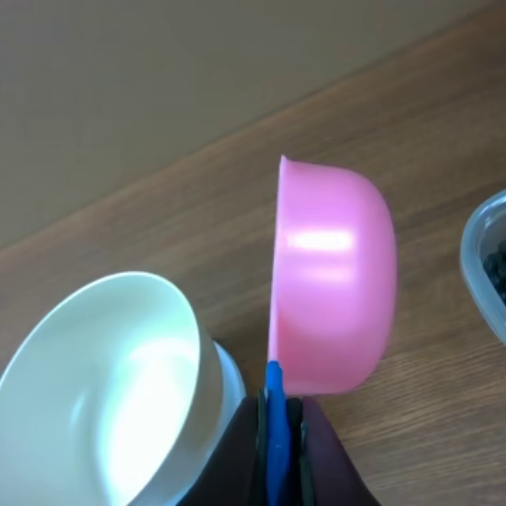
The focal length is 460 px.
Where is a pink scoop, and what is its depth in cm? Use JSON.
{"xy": [335, 241], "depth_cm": 10.1}
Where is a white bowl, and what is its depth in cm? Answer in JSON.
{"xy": [120, 392], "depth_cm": 34.9}
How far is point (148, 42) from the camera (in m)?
0.45
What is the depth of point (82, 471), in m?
0.32
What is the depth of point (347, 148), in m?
0.46
